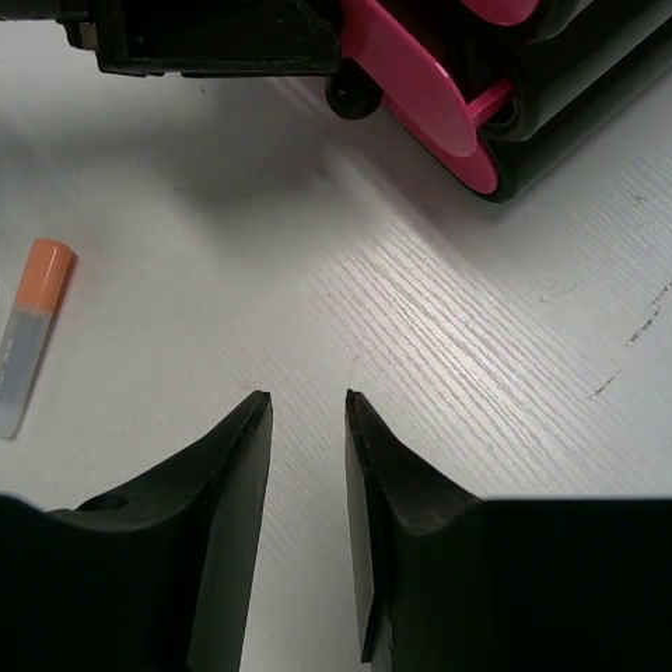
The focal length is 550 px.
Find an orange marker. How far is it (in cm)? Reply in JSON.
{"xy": [45, 273], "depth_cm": 32.0}
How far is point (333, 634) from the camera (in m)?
0.269
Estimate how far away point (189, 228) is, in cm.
32.5
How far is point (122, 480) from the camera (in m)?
0.305
